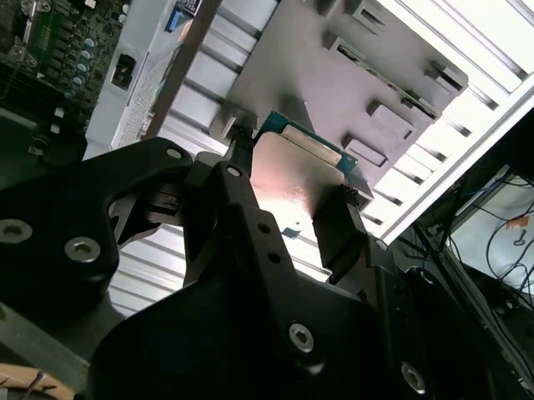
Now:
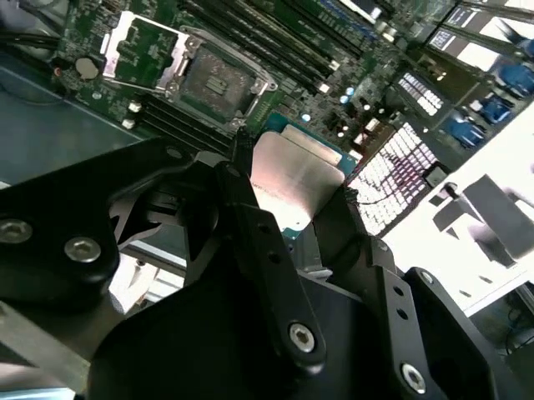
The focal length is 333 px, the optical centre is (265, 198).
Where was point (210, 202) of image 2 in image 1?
on the gripper
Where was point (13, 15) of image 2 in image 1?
out of view
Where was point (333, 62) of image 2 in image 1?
out of view
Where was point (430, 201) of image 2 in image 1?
[112, 81]
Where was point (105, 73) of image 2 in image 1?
out of view
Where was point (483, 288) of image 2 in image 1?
hidden
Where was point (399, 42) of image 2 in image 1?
out of view
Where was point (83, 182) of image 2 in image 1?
on the gripper
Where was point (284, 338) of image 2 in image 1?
on the gripper
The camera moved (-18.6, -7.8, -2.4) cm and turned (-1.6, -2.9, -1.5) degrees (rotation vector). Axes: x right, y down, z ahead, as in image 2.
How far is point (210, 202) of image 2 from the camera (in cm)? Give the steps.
In image 1: it moves with the camera, so can't triangulate
Estimated depth ~ 10.4 cm
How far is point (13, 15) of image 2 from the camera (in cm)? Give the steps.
In image 1: out of view, so can't triangulate
Estimated depth ~ 30.7 cm
